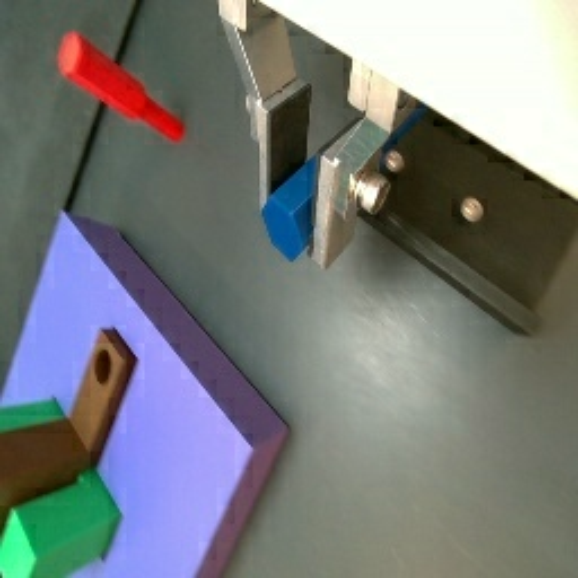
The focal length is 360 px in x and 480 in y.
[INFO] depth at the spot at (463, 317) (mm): 208
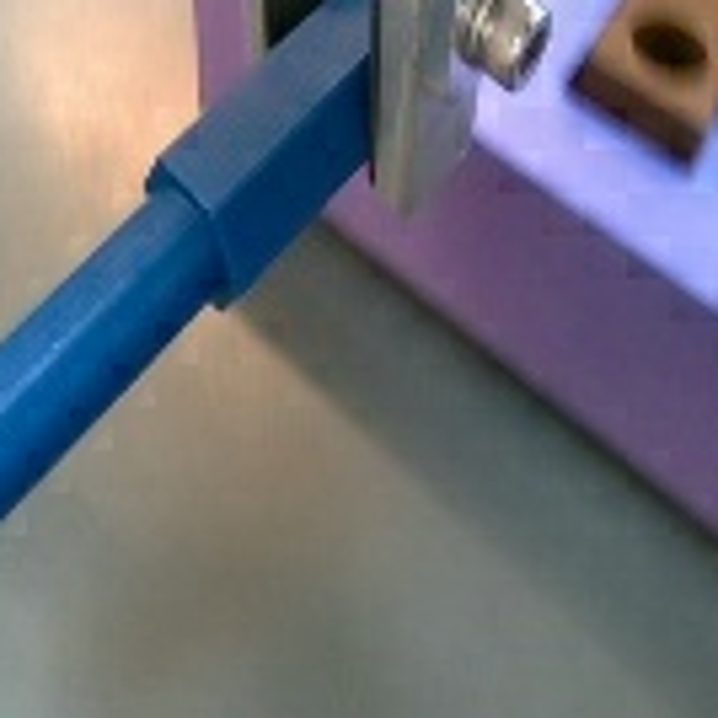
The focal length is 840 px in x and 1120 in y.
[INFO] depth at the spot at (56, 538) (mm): 196
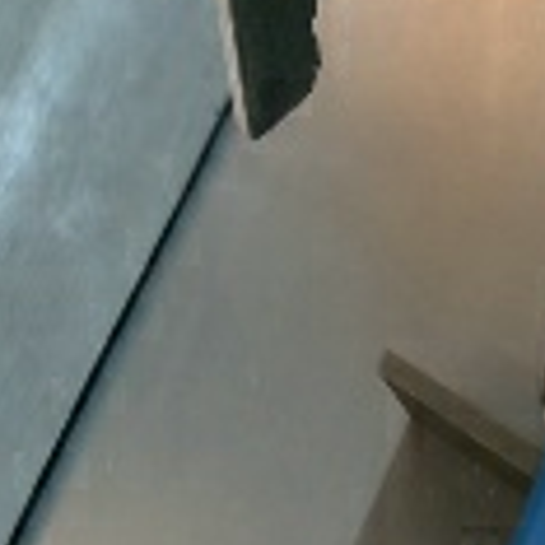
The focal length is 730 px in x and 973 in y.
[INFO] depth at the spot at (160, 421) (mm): 337
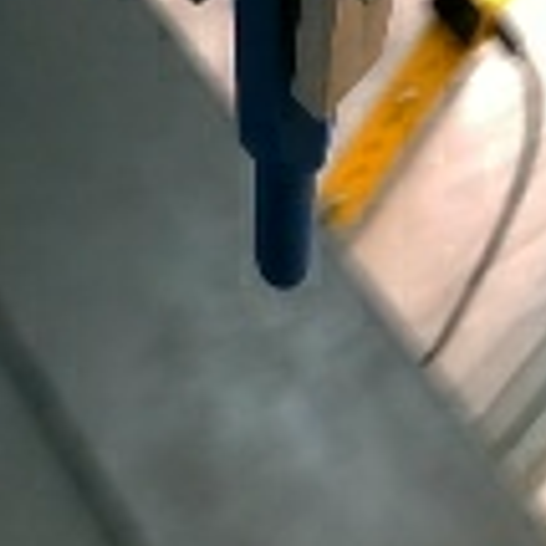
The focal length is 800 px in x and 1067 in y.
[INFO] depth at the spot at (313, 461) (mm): 506
